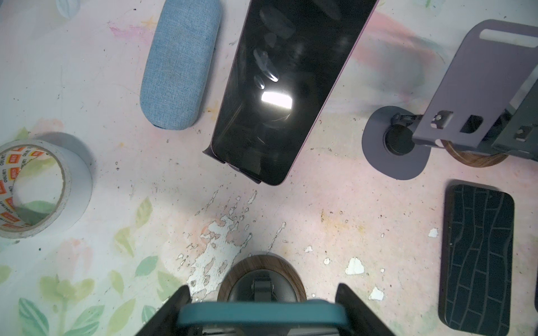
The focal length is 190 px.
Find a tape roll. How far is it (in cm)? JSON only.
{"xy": [73, 196], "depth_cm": 19.0}
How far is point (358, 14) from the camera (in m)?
0.111
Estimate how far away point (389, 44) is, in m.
0.244
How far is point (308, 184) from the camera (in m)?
0.218
